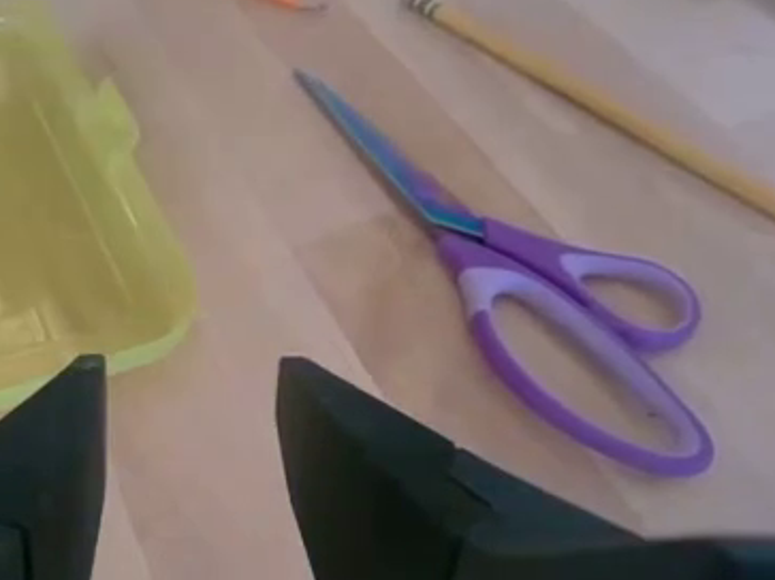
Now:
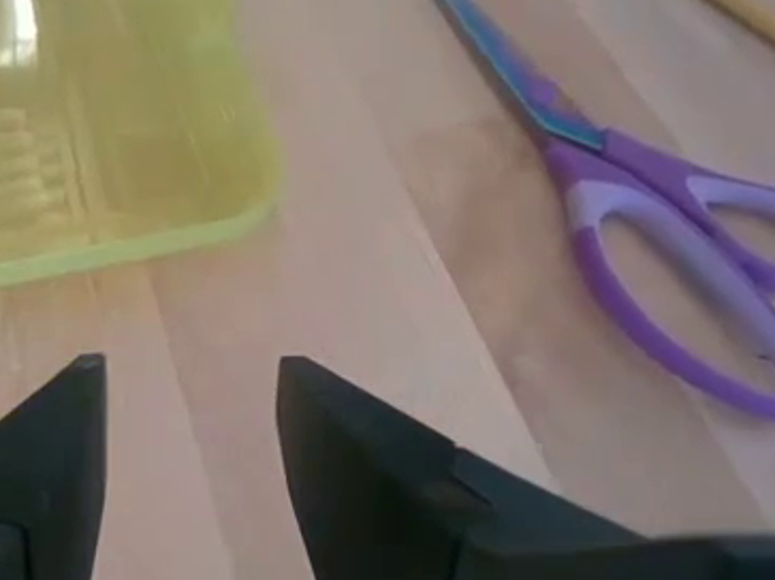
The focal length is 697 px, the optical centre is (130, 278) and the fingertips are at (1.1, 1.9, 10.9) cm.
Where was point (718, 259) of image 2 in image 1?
[596, 328]
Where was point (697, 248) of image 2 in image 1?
[577, 321]
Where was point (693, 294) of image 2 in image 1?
[584, 365]
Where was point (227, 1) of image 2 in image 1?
[133, 131]
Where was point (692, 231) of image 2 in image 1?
[571, 305]
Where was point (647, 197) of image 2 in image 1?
[528, 278]
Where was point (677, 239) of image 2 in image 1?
[561, 314]
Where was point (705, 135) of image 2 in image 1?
[571, 213]
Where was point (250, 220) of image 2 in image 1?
[177, 336]
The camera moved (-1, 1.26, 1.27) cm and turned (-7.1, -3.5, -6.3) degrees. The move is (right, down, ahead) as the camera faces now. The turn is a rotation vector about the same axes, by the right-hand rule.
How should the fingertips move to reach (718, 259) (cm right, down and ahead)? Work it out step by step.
Match in image 1: (596, 328)
Lens distortion: small
With the camera's turn undone = (596, 328) rotated by (7.1, 3.5, 6.3) degrees = (653, 297)
Disparity in x = 653 - 718 = -65 px
Pixels from centre = 653 - 130 = 523 px
Depth = (focal length × move right - pixels from centre × move ahead) / disparity = (697 × (-1) - 523 × 1.27) / (-65) = (-697 - 664.21) / (-65) = -1361.21 / (-65) = 20.9 cm
Right of the camera ≈ 17.9 cm
Down from the camera ≈ -0.6 cm
Offset = (right, down, depth) - fingertips = (17.9, -0.6, 20.9) - (1.1, 1.9, 10.9) = (16.8, -2.5, 10.0) cm
Is that point where the fingertips would close? no
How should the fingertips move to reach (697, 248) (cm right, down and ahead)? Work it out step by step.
Match in image 1: (577, 321)
Lens distortion: small
With the camera's turn undone = (577, 321) rotated by (7.1, 3.5, 6.3) degrees = (634, 288)
Disparity in x = 634 - 697 = -63 px
Pixels from centre = 634 - 130 = 504 px
Depth = (focal length × move right - pixels from centre × move ahead) / disparity = (697 × (-1) - 504 × 1.27) / (-63) = (-697 - 640.08) / (-63) = -1337.08 / (-63) = 21.2 cm
Right of the camera ≈ 17.5 cm
Down from the camera ≈ -0.9 cm
Offset = (right, down, depth) - fingertips = (17.5, -0.9, 21.2) - (1.1, 1.9, 10.9) = (16.4, -2.8, 10.3) cm
Is that point where the fingertips would close? no
